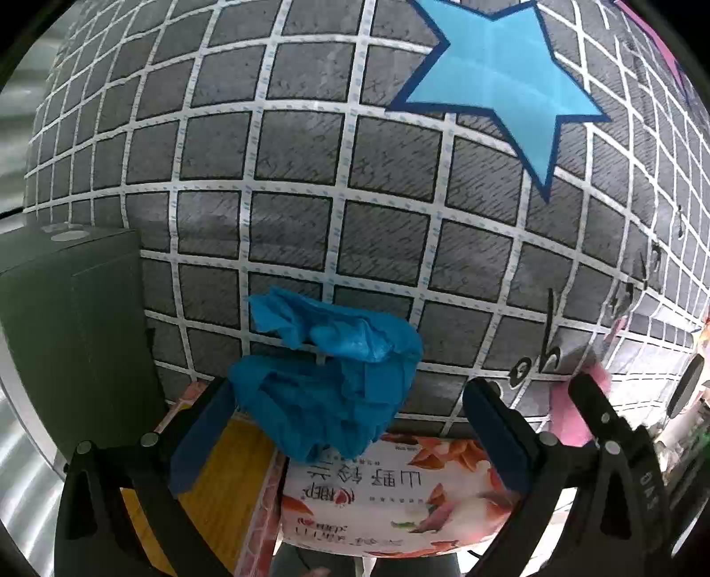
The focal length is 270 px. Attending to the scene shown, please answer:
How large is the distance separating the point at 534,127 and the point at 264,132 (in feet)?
0.416

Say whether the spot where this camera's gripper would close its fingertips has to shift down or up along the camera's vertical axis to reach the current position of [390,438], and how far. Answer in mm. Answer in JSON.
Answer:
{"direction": "down", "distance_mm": 47}

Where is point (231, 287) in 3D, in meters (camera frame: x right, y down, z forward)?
(-0.058, -0.008, 0.128)

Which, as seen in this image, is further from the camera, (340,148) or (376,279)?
(376,279)

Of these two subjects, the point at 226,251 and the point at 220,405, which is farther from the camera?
the point at 226,251

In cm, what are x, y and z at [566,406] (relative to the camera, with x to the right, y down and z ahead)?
(14.0, 6.6, 12.4)

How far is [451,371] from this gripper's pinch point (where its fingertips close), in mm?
57

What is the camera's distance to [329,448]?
0.440ft

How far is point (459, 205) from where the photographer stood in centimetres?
10.6

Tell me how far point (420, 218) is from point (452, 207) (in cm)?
1.5

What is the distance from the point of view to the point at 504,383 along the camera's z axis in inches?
5.48

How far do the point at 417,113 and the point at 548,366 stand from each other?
158mm

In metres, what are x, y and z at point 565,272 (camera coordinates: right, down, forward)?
(0.116, -0.017, 0.111)

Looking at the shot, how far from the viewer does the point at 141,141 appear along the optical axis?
3.87 inches

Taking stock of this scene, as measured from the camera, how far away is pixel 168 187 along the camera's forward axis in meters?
0.109

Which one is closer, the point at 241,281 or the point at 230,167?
the point at 230,167

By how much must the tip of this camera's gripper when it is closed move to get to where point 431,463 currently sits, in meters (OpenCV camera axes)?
(0.049, 0.058, 0.004)

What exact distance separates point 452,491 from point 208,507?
125mm

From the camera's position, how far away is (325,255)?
4.70 inches

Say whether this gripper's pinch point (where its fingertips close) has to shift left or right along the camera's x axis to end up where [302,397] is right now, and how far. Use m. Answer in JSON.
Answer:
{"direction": "left", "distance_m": 0.019}

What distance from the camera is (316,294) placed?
0.127 meters

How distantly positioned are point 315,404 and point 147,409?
0.137 m

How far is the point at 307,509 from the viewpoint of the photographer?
10.2cm

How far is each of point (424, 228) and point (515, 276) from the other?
0.175ft

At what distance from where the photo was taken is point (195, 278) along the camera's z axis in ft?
0.418
